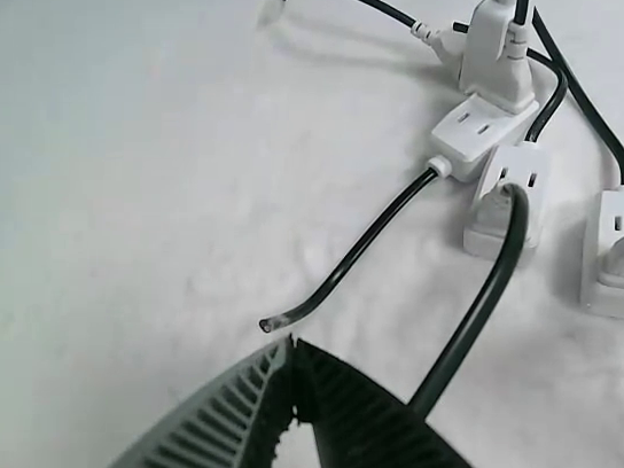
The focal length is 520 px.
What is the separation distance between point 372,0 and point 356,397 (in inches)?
8.97

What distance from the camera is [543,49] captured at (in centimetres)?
25.2

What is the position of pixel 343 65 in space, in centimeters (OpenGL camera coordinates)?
(1.7, 8.8, -27.6)

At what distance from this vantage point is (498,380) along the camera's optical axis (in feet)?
0.603

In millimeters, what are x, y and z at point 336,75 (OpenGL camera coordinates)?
(13, 83, -274)

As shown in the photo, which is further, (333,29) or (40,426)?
(333,29)

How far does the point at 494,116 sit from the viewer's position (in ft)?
0.730

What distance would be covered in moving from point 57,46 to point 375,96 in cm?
20.9

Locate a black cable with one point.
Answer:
(475, 306)

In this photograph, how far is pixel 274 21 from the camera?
30.6 centimetres

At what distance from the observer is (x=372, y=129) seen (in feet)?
0.820

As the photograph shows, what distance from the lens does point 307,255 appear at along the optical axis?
22.1cm

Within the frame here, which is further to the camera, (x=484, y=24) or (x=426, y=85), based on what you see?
(x=426, y=85)

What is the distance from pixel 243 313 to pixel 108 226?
0.084 metres

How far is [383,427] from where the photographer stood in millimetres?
95

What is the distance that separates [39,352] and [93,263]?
0.142 feet

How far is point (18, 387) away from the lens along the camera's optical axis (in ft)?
0.698

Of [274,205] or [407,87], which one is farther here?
[407,87]
